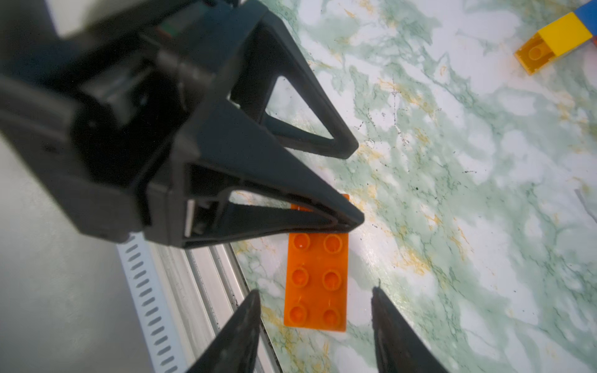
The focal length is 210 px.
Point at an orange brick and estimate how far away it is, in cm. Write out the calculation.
Pixel: (318, 251)
Endpoints: (286, 280), (346, 282)
Apparent size = √((346 - 286)² + (282 - 280)²) = 60 px
Real size ≈ 3.0 cm
Depth = focal length × real size / apparent size = 210 × 3.0 / 60 = 10.5 cm
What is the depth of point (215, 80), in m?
0.062
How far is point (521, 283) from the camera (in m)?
0.214
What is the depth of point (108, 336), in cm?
24.9
